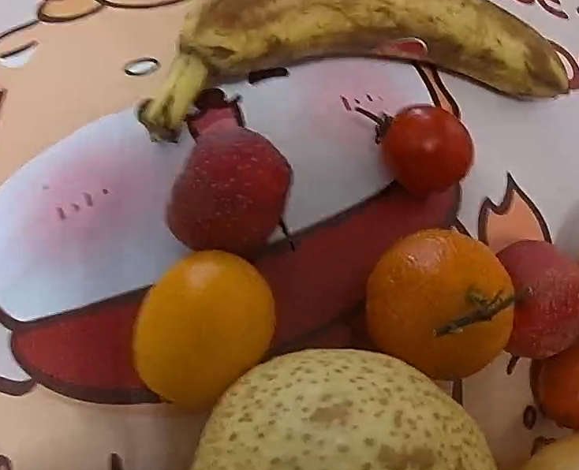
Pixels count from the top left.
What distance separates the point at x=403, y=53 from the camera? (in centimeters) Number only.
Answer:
16.2
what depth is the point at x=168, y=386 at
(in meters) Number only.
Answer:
0.103
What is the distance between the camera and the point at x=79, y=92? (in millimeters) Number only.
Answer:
147
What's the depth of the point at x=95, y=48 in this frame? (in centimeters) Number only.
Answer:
15.4
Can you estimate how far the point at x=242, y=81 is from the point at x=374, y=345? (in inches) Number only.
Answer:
3.8
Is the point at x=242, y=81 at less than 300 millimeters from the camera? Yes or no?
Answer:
yes
